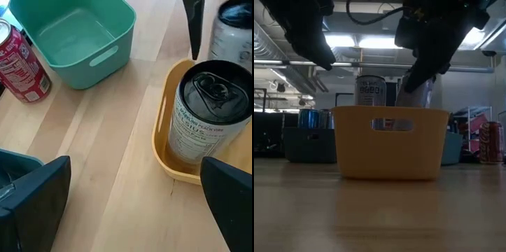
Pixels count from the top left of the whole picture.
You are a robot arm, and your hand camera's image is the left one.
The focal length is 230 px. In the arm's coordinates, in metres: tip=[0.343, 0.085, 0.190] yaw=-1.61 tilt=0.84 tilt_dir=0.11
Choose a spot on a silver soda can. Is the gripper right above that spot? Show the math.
Silver soda can: pixel (215, 111)
Spot straight below the gripper: (142, 215)
Offset right in the image ≈ 0.060 m
Offset up in the image ≈ 0.050 m
Image right, in the arm's axes = (cos(yaw), sin(yaw)) = (cos(-1.61), sin(-1.61)) = (-0.039, -0.999)
Image up, in the arm's axes = (-sin(yaw), cos(yaw)) = (0.999, -0.039)
Move = offset right × image right + offset up × image up = 0.060 × (-0.039, -0.999) + 0.050 × (0.999, -0.039) = (0.048, -0.062) m
Goal = tip + move = (0.343, 0.085) + (0.048, -0.062) = (0.391, 0.023) m
Distance to move = √(0.048² + (-0.062)²) = 0.078 m
Lined up (within 0.02 m)? 0.078 ≥ 0.02, so no
